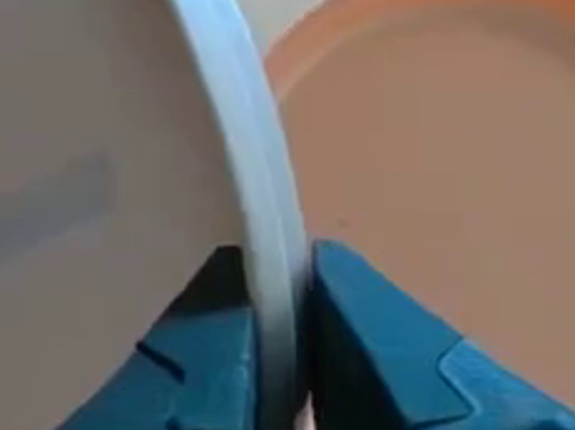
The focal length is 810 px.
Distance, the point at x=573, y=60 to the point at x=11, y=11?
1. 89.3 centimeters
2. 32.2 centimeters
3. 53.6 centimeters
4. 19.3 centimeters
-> 4. 19.3 centimeters
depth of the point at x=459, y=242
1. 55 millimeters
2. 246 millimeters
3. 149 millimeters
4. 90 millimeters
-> 2. 246 millimeters
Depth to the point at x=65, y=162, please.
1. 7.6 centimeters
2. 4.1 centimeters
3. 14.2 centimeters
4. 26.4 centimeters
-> 3. 14.2 centimeters
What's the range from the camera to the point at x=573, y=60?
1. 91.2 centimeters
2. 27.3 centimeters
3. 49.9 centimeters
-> 2. 27.3 centimeters
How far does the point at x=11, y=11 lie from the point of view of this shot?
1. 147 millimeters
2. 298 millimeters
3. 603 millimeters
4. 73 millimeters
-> 1. 147 millimeters
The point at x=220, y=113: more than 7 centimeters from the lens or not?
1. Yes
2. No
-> 1. Yes
